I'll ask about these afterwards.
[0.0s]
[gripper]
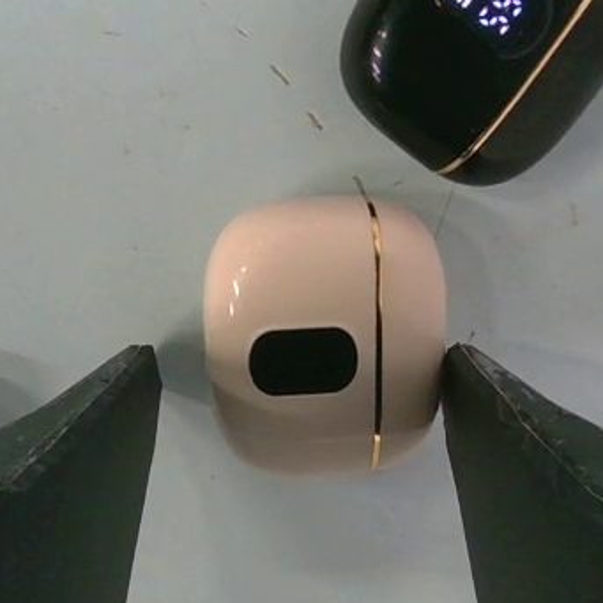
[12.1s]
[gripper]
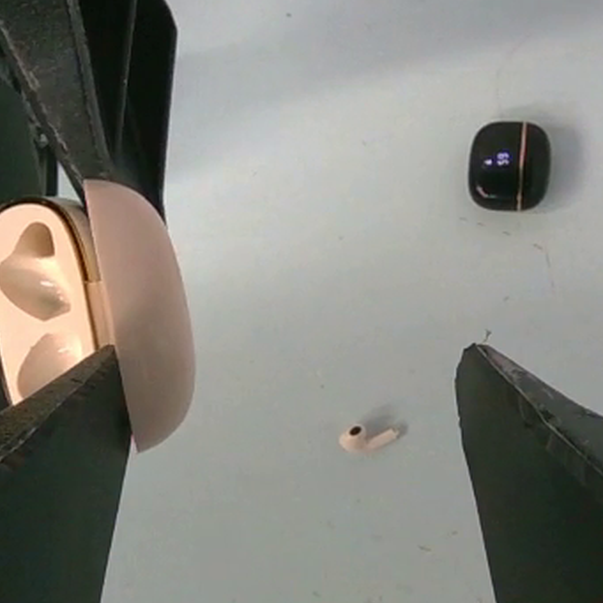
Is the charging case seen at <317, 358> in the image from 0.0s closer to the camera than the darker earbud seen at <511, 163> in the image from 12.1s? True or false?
true

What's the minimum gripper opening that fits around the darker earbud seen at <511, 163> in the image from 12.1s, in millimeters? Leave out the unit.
45

